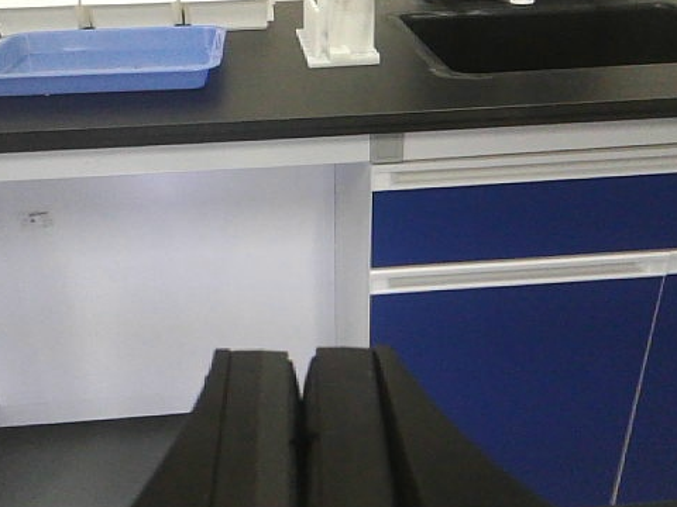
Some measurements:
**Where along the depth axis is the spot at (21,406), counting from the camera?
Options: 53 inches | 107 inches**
53 inches

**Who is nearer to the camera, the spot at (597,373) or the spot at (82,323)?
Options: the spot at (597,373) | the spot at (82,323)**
the spot at (597,373)

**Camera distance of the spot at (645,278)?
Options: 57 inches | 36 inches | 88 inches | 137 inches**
36 inches

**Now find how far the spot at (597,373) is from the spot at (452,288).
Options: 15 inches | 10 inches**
10 inches

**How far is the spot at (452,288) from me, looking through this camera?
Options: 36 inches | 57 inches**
36 inches

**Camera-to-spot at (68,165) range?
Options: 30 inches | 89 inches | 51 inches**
30 inches

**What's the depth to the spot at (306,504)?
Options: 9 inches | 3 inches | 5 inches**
3 inches

